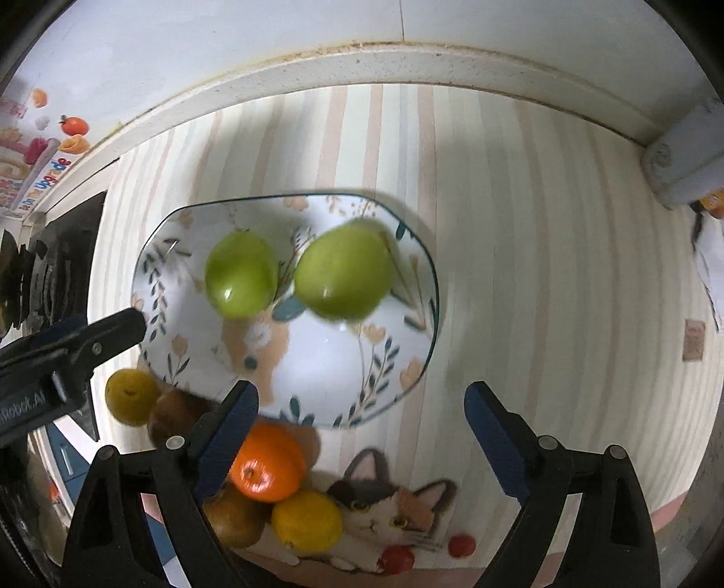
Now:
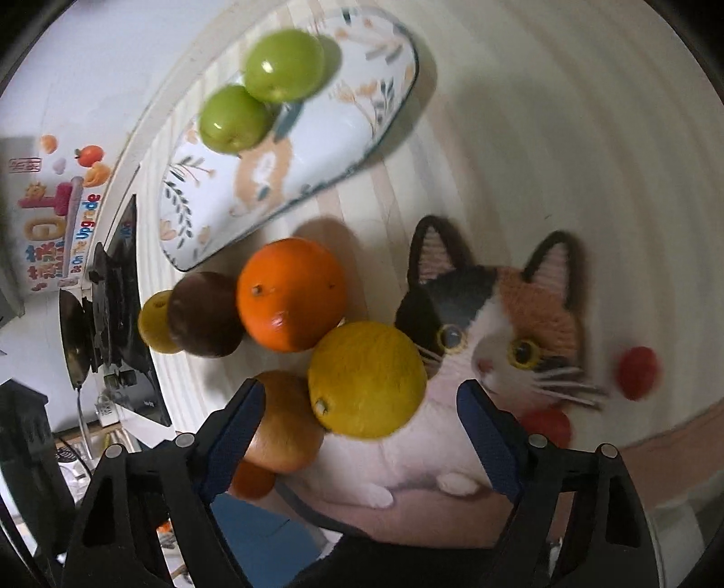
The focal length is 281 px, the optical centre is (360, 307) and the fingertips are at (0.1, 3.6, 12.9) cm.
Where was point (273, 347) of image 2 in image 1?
[249, 495]
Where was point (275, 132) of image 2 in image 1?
[275, 306]
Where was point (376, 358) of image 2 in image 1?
[322, 523]
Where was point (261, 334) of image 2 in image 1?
[244, 490]
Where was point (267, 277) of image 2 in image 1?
[258, 466]
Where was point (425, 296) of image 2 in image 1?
[351, 485]
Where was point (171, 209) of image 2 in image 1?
[146, 288]
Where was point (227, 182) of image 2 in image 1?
[214, 315]
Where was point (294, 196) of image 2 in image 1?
[285, 409]
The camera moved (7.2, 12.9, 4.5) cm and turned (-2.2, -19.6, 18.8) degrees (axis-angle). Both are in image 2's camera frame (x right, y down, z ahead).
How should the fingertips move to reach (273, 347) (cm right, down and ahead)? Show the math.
In image 1: (249, 495)
Lens distortion: too large to triangulate
Depth by eye ≈ 13.9 cm
Right of the camera ≈ -4.5 cm
Down from the camera ≈ 2.1 cm
Offset = (right, down, depth) - fingertips = (-4.5, 2.1, 13.9) - (0.1, 3.6, 12.9) = (-4.6, -1.5, 1.0) cm
If I closed now, would that point be between the fingertips? maybe
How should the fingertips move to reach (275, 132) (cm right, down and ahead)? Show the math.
In image 1: (275, 306)
Lens distortion: too large to triangulate
Depth by eye ≈ 17.0 cm
Right of the camera ≈ -6.2 cm
Down from the camera ≈ -12.9 cm
Offset = (right, down, depth) - fingertips = (-6.2, -12.9, 17.0) - (0.1, 3.6, 12.9) = (-6.3, -16.5, 4.1) cm
If I closed now, would that point be between the fingertips? no
